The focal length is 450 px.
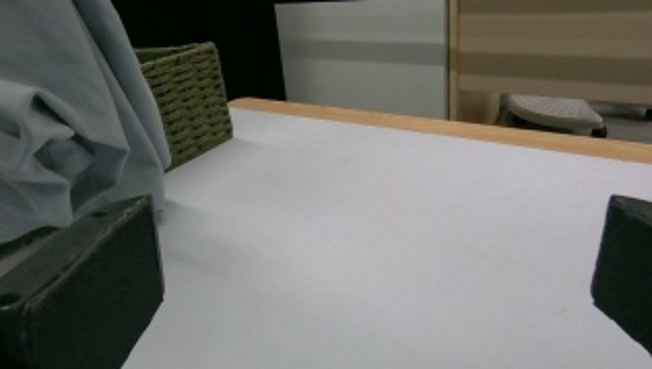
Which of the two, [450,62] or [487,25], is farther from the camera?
[450,62]

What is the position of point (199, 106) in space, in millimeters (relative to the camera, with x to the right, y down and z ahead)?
(-148, -92, 526)

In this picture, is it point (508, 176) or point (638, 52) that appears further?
point (638, 52)

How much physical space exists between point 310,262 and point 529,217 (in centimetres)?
17.2

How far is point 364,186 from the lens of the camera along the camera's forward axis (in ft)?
1.38

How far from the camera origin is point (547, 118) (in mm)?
1796

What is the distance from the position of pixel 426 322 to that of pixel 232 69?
1.48 metres

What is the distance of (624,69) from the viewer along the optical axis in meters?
1.26

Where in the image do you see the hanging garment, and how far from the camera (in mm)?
[31,89], 279 mm

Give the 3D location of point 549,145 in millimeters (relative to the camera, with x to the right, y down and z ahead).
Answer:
(235, -41, 463)

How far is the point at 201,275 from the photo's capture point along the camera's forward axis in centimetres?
33.0

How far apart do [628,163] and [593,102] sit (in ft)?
5.73

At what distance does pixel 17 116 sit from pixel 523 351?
319mm

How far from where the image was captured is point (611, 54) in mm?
1263

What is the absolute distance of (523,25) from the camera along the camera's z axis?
1.37 meters

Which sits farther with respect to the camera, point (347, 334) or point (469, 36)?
point (469, 36)

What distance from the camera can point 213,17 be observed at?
1554mm

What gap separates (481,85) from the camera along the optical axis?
1.53 meters
